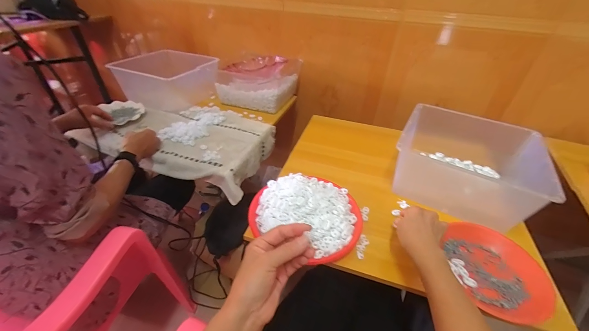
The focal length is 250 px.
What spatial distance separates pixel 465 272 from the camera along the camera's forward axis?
473mm

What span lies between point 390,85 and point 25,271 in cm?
112.1

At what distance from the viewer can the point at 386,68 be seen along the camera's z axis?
3.152ft

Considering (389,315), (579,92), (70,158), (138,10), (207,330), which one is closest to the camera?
(207,330)

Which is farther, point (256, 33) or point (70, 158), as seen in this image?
point (256, 33)

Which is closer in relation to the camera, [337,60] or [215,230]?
[215,230]

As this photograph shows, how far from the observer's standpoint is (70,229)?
438 mm

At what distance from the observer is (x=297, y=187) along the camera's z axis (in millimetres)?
570

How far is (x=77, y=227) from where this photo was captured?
44.5 centimetres

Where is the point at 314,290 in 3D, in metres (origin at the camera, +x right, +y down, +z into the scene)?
(0.049, 0.303, 0.604)

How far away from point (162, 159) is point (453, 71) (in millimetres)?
1004

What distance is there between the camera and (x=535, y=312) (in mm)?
417

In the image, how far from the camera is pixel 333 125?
2.843 feet

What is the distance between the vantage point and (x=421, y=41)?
0.87 m

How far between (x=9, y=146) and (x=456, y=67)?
1142 mm

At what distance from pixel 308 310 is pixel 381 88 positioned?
844 mm

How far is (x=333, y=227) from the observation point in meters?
0.52

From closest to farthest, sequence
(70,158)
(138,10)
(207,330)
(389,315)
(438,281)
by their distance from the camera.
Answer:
1. (207,330)
2. (438,281)
3. (70,158)
4. (389,315)
5. (138,10)

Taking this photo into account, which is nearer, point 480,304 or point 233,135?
point 480,304

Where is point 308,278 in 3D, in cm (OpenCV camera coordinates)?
(3.4, 28.1, 62.1)

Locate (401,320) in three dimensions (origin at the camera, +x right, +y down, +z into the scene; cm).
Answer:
(22.7, 33.1, 53.3)

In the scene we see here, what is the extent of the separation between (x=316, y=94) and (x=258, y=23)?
37.0 cm

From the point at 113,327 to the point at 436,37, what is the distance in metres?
1.38
